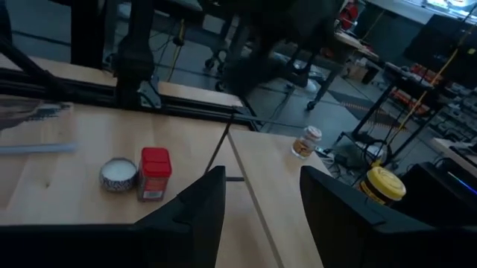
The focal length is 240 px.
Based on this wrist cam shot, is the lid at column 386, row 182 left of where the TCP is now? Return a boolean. False
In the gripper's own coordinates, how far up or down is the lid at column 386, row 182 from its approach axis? Down 4.4 inches
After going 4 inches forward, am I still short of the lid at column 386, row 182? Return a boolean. True
